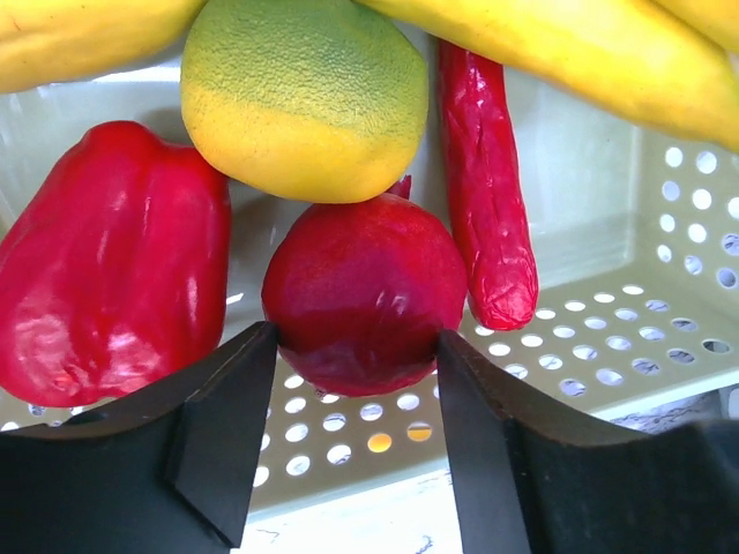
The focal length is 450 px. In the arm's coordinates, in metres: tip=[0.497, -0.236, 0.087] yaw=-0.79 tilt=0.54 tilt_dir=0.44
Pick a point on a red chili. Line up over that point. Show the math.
Red chili: pixel (485, 196)
Going straight down, the gripper lands at: (353, 339)
Offset right in the picture: about 0.055 m
Offset up in the picture: about 0.040 m
Picture right, in the arm's axes = (cos(yaw), sin(yaw)) = (cos(-0.79), sin(-0.79)) = (0.704, -0.710)
Picture up, in the arm's axes = (-sin(yaw), cos(yaw)) = (0.710, 0.704)
Move = offset right * picture right + offset up * picture up = 0.055 * (0.704, -0.710) + 0.040 * (0.710, 0.704) = (0.067, -0.011) m
New position = tip + move = (0.497, -0.236) + (0.067, -0.011) = (0.564, -0.247) m
Distance to move = sqrt(0.067^2 + (-0.011)^2) = 0.068 m
Lined up before the move (within 0.02 m)? 0.068 >= 0.02, so no
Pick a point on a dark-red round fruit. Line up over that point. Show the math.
Dark-red round fruit: pixel (365, 283)
Going straight down, the gripper lands at: (353, 339)
Offset right in the picture: about 0.001 m
Offset up in the picture: about 0.026 m
Picture right, in the arm's axes = (cos(yaw), sin(yaw)) = (cos(-0.79), sin(-0.79)) = (0.704, -0.710)
Picture up, in the arm's axes = (-sin(yaw), cos(yaw)) = (0.710, 0.704)
Move = offset right * picture right + offset up * picture up = 0.001 * (0.704, -0.710) + 0.026 * (0.710, 0.704) = (0.019, 0.018) m
New position = tip + move = (0.497, -0.236) + (0.019, 0.018) = (0.516, -0.218) m
Distance to move = sqrt(0.019^2 + 0.018^2) = 0.026 m
Lined up before the move (within 0.02 m)? 0.026 >= 0.02, so no
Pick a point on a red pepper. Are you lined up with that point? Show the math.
Red pepper: pixel (110, 253)
Going straight down, the gripper lands at: (353, 339)
Offset right in the picture: about -0.071 m
Offset up in the picture: about 0.032 m
Picture right, in the arm's axes = (cos(yaw), sin(yaw)) = (cos(-0.79), sin(-0.79)) = (0.704, -0.710)
Picture up, in the arm's axes = (-sin(yaw), cos(yaw)) = (0.710, 0.704)
Move = offset right * picture right + offset up * picture up = -0.071 * (0.704, -0.710) + 0.032 * (0.710, 0.704) = (-0.027, 0.073) m
New position = tip + move = (0.497, -0.236) + (-0.027, 0.073) = (0.470, -0.163) m
Distance to move = sqrt((-0.027)^2 + 0.073^2) = 0.078 m
Lined up (within 0.02 m)? 0.078 >= 0.02, so no
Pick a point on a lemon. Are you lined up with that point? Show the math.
Lemon: pixel (306, 97)
Going straight down, the gripper lands at: (353, 339)
Offset right in the picture: about -0.012 m
Offset up in the picture: about 0.074 m
Picture right, in the arm's axes = (cos(yaw), sin(yaw)) = (cos(-0.79), sin(-0.79)) = (0.704, -0.710)
Picture up, in the arm's axes = (-sin(yaw), cos(yaw)) = (0.710, 0.704)
Move = offset right * picture right + offset up * picture up = -0.012 * (0.704, -0.710) + 0.074 * (0.710, 0.704) = (0.044, 0.061) m
New position = tip + move = (0.497, -0.236) + (0.044, 0.061) = (0.541, -0.175) m
Distance to move = sqrt(0.044^2 + 0.061^2) = 0.075 m
Lined up (within 0.02 m)? 0.075 >= 0.02, so no
